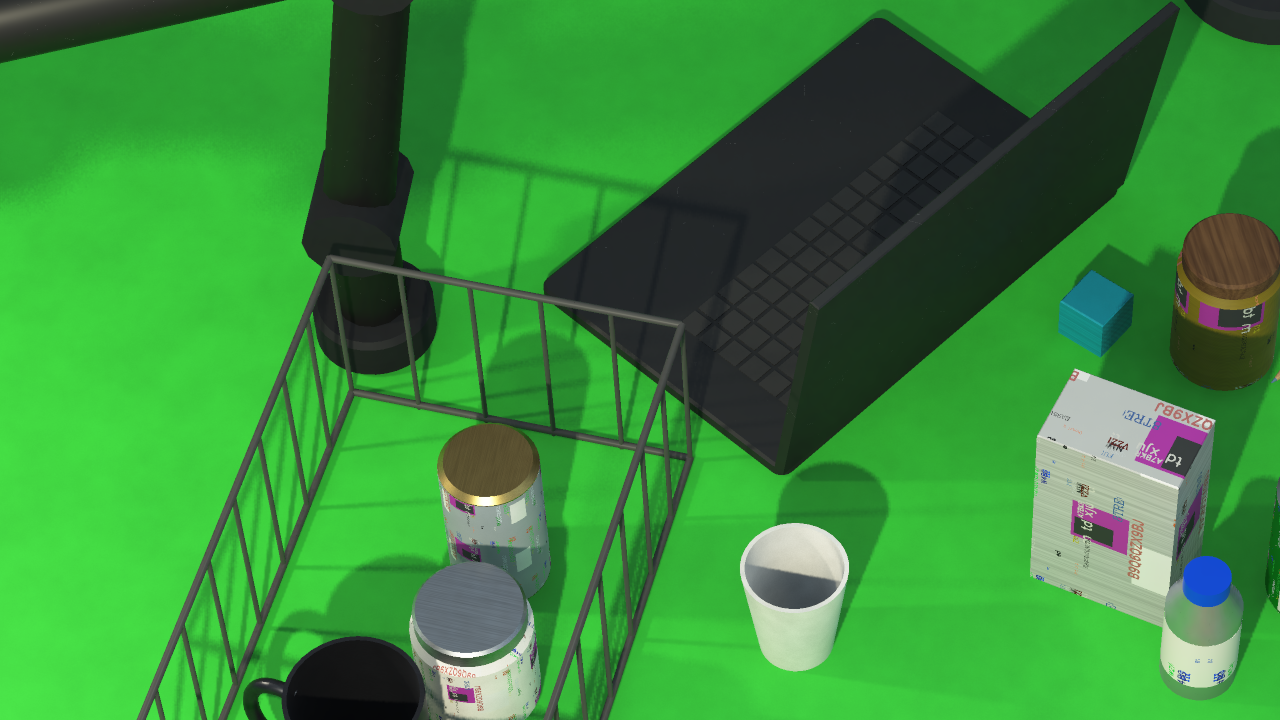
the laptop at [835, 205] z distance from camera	9.6ft
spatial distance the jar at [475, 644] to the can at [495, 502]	0.3ft
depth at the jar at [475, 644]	8.6ft
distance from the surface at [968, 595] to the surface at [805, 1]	1.8ft
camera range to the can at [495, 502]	8.7ft
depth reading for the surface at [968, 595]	9.0ft
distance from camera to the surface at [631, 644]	8.9ft
